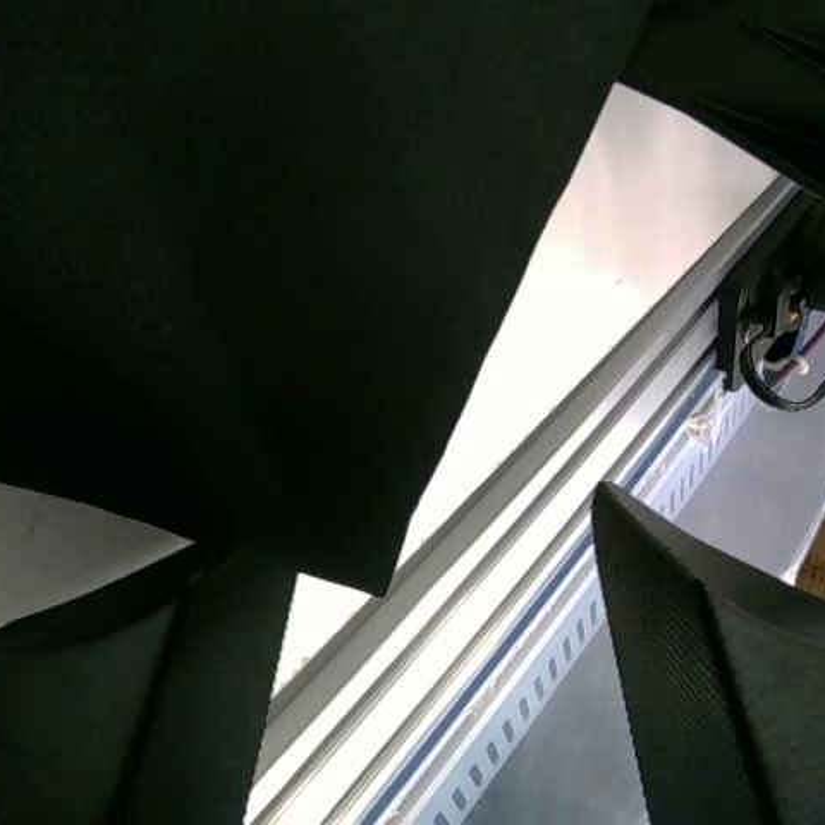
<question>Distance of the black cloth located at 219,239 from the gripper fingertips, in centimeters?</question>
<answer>7.1</answer>
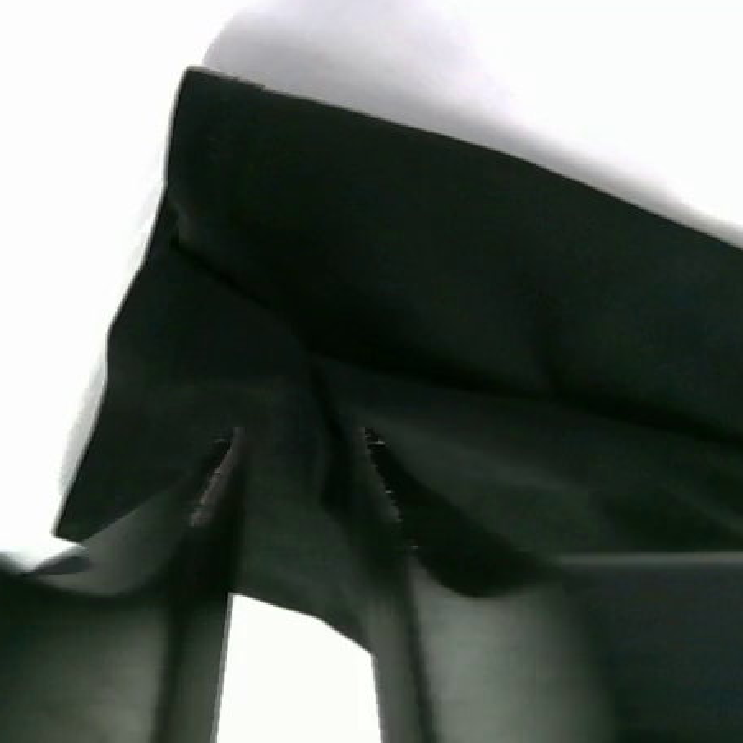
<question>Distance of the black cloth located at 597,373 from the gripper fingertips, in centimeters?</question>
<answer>10.1</answer>
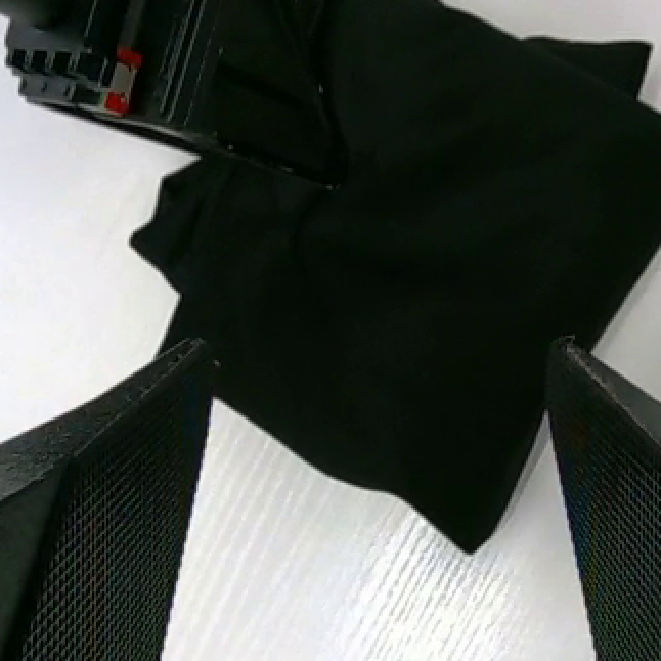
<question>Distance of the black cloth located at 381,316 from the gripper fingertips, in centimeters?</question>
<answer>16.5</answer>
